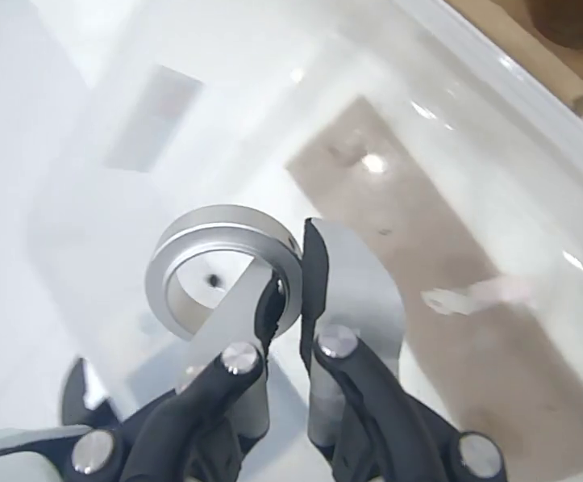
Query: Camera distance of the spot at (426, 361)?
a. 58.1 cm
b. 11.7 cm
c. 19.9 cm
d. 34.0 cm
Result: c. 19.9 cm
Query: If I'm looking through this camera, how far away is the spot at (280, 213)?
a. 6.6 cm
b. 23.4 cm
c. 12.5 cm
Result: b. 23.4 cm
Query: Looking at this photo, what's the depth of the spot at (210, 375)?
a. 36.9 cm
b. 8.1 cm
c. 17.3 cm
Result: b. 8.1 cm
